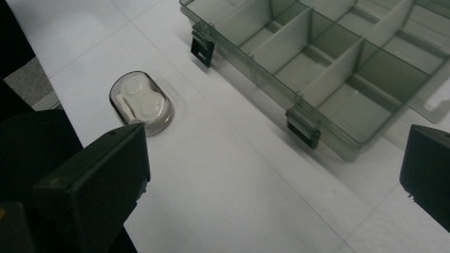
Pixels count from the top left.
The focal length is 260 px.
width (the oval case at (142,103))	4.0 centimeters
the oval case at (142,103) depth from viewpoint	21.4 centimeters
